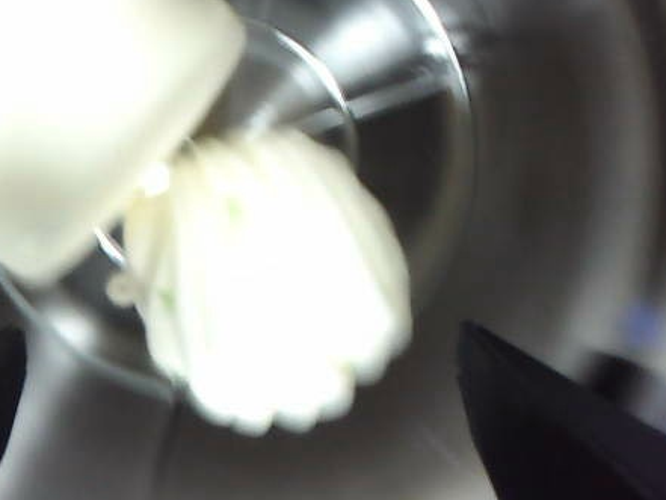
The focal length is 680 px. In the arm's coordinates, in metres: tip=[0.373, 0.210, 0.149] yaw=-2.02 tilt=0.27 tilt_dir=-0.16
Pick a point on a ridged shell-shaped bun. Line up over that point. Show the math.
Ridged shell-shaped bun: pixel (268, 278)
Where the gripper would land: (254, 306)
Offset right in the image ~ 0.002 m
Offset up in the image ~ 0.007 m
Image right, in the arm's axes = (cos(yaw), sin(yaw)) = (cos(-2.02), sin(-2.02)) = (-0.434, -0.901)
Image up, in the arm's axes = (-sin(yaw), cos(yaw)) = (0.901, -0.434)
Move = offset right * image right + offset up * image up = 0.002 * (-0.434, -0.901) + 0.007 * (0.901, -0.434) = (0.005, -0.005) m
Goal = tip + move = (0.373, 0.210) + (0.005, -0.005) = (0.378, 0.205) m
Length of the move = sqrt(0.005**2 + (-0.005)**2) = 0.007 m
Already lined up (within 0.02 m)? 0.007 < 0.02, so yes
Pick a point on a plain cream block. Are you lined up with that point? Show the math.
Plain cream block: pixel (65, 88)
Where the gripper would land: (254, 306)
Offset right in the image ~ -0.038 m
Offset up in the image ~ 0.047 m
Image right, in the arm's axes = (cos(yaw), sin(yaw)) = (cos(-2.02), sin(-2.02)) = (-0.434, -0.901)
Image up, in the arm's axes = (-sin(yaw), cos(yaw)) = (0.901, -0.434)
Move = offset right * image right + offset up * image up = -0.038 * (-0.434, -0.901) + 0.047 * (0.901, -0.434) = (0.059, 0.014) m
Goal = tip + move = (0.373, 0.210) + (0.059, 0.014) = (0.432, 0.224) m
Length of the move = sqrt(0.059**2 + 0.014**2) = 0.061 m
Lined up (within 0.02 m)? 0.061 >= 0.02, so no
